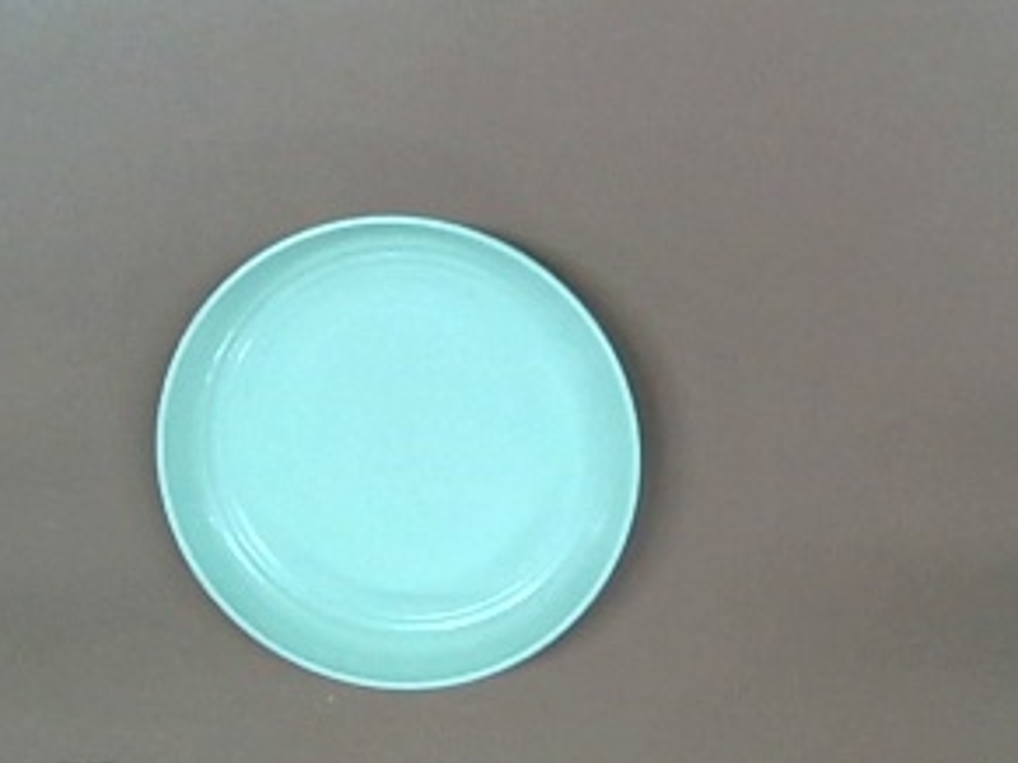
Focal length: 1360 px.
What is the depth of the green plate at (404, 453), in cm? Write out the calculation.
True size ~ 20.1 cm
Edges: (155, 453), (641, 453)
Apparent size = 641 - 155 = 486 px
Distance from the camera = focal length * true size / apparent size = 1360 * 20.1 / 486 = 56.2 cm
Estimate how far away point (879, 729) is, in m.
0.592
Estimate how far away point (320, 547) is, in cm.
58.2
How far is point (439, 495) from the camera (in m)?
0.577
